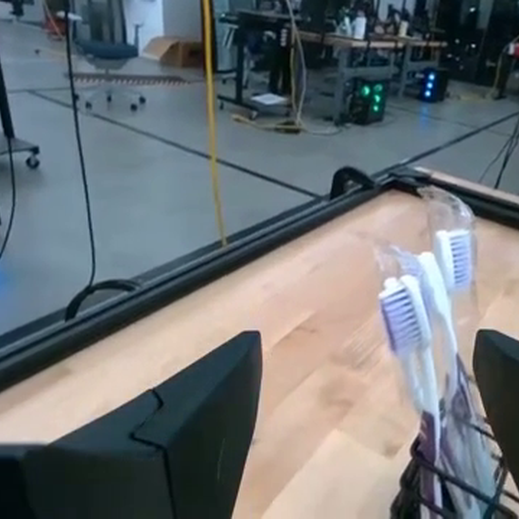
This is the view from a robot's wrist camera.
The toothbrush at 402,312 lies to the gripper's right.
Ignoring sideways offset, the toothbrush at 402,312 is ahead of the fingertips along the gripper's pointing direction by 0.066 m.
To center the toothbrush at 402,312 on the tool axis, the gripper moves 0.021 m right and 0.023 m down.
